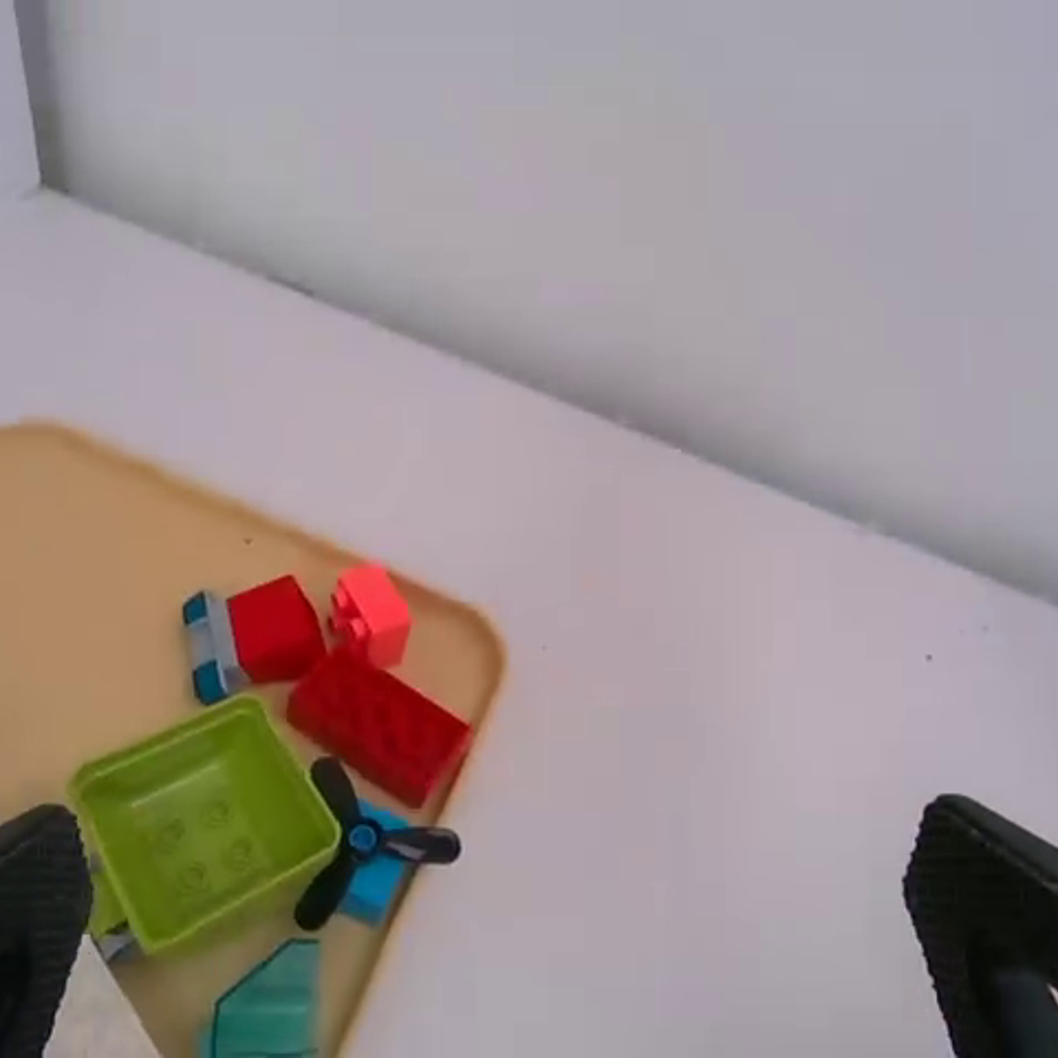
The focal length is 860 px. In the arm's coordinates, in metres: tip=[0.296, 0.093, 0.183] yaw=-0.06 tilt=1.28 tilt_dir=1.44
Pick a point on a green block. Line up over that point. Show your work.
Green block: pixel (203, 821)
Going straight down, the gripper lands: below the picture
Gap right in the picture ≈ -0.057 m
Gap up in the picture ≈ 0.099 m
Picture right, in the arm's axes = (cos(yaw), sin(yaw)) = (cos(-0.06), sin(-0.06)) = (0.998, -0.060)
Picture up, in the arm's axes = (-sin(yaw), cos(yaw)) = (0.060, 0.998)
Move = gap right × picture right + gap up × picture up = -0.057 × (0.998, -0.060) + 0.099 × (0.060, 0.998) = (-0.051, 0.102) m
New position = tip + move = (0.296, 0.093) + (-0.051, 0.102) = (0.245, 0.195) m
Distance to move = √((-0.051)² + 0.102²) = 0.114 m
Already lined up (within 0.02 m)? 0.114 ≥ 0.02, so no
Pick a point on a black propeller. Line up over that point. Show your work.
Black propeller: pixel (360, 843)
Going straight down, the gripper lands: below the picture
Gap right in the picture ≈ -0.004 m
Gap up in the picture ≈ 0.097 m
Picture right, in the arm's axes = (cos(yaw), sin(yaw)) = (cos(-0.06), sin(-0.06)) = (0.998, -0.060)
Picture up, in the arm's axes = (-sin(yaw), cos(yaw)) = (0.060, 0.998)
Move = gap right × picture right + gap up × picture up = -0.004 × (0.998, -0.060) + 0.097 × (0.060, 0.998) = (0.002, 0.097) m
New position = tip + move = (0.296, 0.093) + (0.002, 0.097) = (0.298, 0.190) m
Distance to move = √(0.002² + 0.097²) = 0.097 m
Already lined up (within 0.02 m)? 0.097 ≥ 0.02, so no
